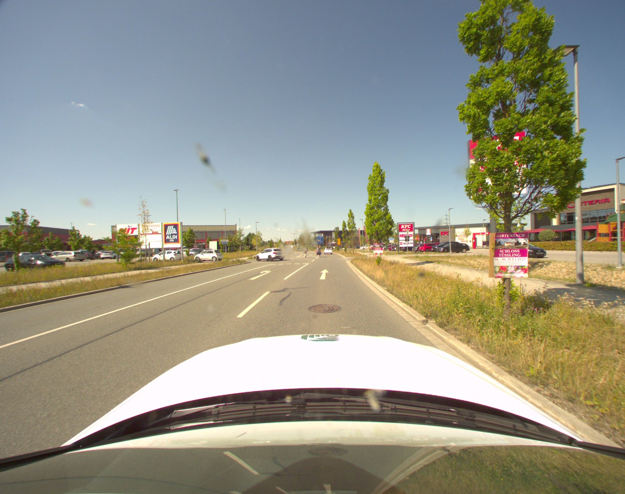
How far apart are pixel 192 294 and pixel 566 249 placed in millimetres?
40221

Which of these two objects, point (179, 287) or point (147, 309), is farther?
point (179, 287)

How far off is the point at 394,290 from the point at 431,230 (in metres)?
75.5

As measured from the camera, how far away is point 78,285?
31.8 feet

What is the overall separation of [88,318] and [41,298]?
178 inches

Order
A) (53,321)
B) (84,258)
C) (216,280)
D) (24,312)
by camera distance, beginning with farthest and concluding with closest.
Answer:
(84,258) → (216,280) → (24,312) → (53,321)

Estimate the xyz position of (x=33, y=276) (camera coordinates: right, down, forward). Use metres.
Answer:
(-16.11, 1.71, 13.29)

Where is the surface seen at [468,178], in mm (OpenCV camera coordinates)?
(3028, -1323, 4656)

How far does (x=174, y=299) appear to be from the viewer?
7265 millimetres

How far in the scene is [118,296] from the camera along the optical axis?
27.3ft

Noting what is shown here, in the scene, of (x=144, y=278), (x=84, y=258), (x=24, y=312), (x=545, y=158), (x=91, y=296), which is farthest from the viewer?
(x=84, y=258)

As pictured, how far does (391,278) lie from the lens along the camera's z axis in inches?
346

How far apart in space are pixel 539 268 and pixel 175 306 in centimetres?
2187

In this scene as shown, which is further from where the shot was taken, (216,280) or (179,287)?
(216,280)

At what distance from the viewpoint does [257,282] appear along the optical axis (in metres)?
10.4

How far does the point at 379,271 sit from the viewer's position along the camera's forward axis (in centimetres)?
1011

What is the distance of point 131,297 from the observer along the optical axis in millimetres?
8068

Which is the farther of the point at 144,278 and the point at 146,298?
the point at 144,278

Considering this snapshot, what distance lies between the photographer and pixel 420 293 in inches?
215

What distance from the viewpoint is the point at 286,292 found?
305 inches

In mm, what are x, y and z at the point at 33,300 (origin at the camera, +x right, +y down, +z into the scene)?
(-9242, 1775, 7624)

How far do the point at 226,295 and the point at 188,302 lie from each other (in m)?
1.19

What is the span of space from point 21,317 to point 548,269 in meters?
25.1
